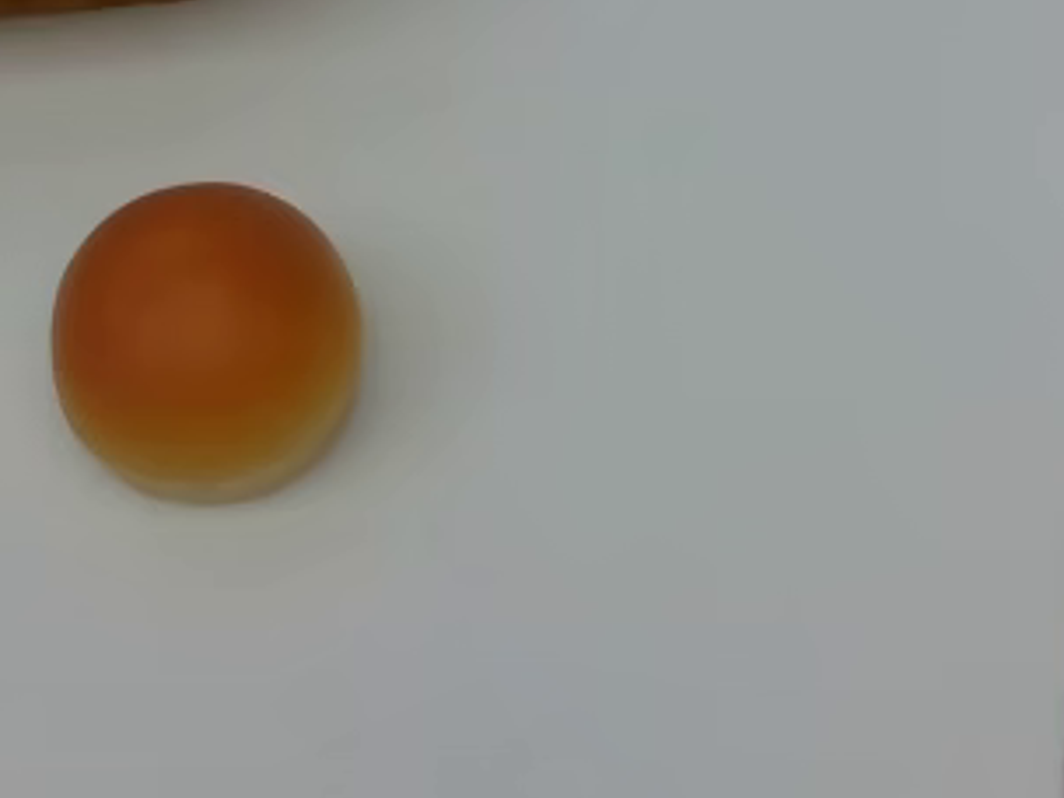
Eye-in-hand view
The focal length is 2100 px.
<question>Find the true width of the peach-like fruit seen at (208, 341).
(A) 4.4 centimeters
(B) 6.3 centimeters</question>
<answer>B</answer>
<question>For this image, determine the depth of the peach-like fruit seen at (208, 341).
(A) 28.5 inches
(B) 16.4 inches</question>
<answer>B</answer>
